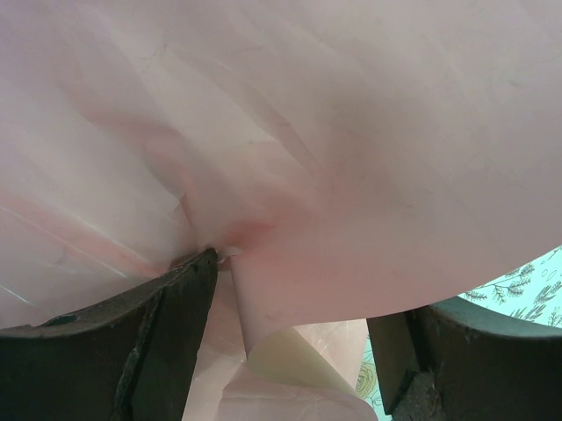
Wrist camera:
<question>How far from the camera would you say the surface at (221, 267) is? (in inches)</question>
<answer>Around 6 in.</answer>
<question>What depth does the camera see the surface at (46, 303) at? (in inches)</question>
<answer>Its depth is about 5 in.</answer>
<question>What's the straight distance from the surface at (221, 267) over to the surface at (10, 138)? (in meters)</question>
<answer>~0.09 m</answer>
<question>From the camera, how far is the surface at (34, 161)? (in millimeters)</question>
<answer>It's roughly 116 mm from the lens.</answer>
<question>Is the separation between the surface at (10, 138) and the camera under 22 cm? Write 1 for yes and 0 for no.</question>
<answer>1</answer>
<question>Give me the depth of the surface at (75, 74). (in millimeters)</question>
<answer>The surface at (75, 74) sits about 111 mm away.</answer>
